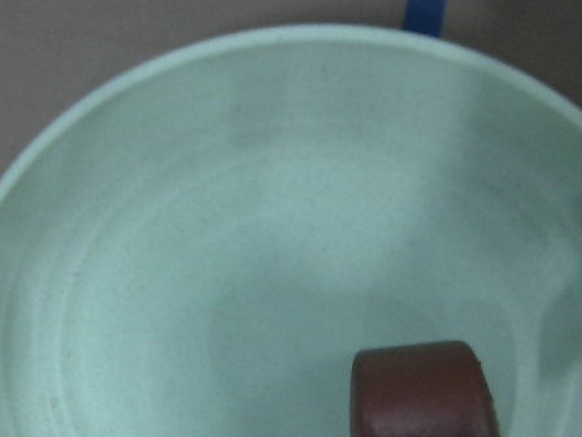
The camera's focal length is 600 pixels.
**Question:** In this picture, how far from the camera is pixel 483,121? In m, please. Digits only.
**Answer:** 0.145

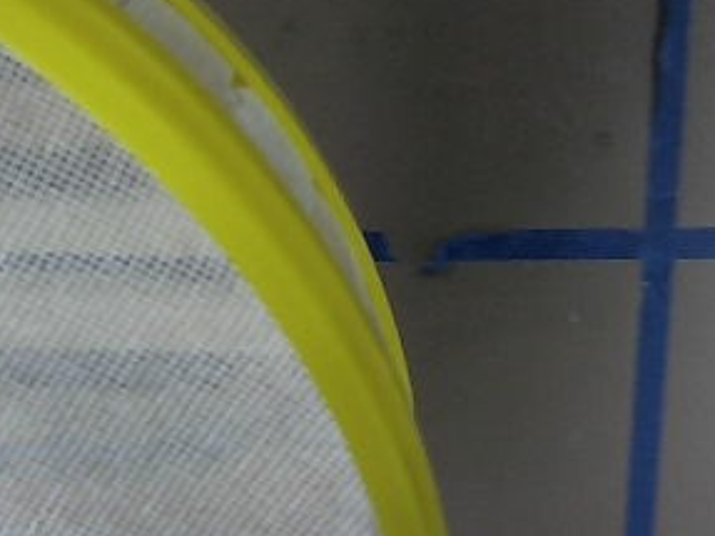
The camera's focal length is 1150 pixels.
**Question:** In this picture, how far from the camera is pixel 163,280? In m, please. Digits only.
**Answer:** 0.150

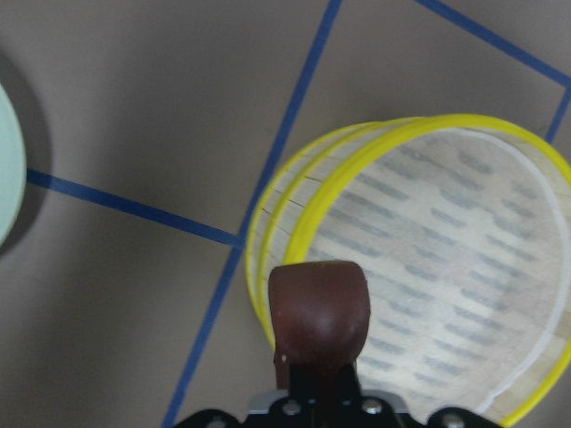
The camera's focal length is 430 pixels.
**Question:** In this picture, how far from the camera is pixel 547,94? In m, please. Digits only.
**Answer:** 0.400

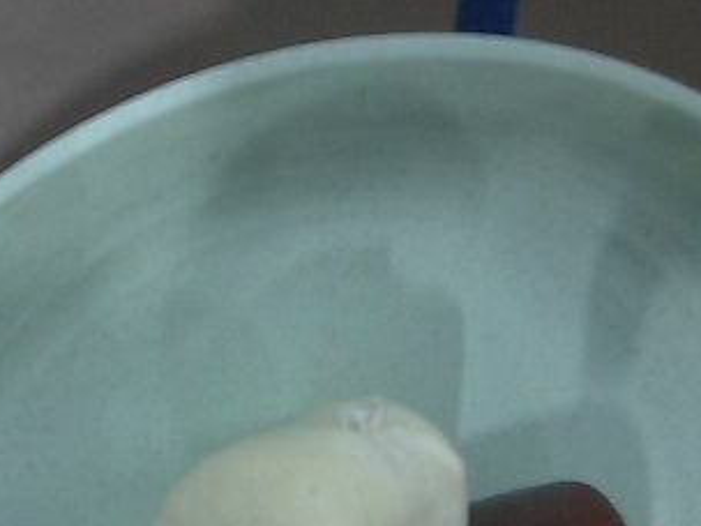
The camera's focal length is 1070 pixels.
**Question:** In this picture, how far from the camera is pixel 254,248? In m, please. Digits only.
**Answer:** 0.172

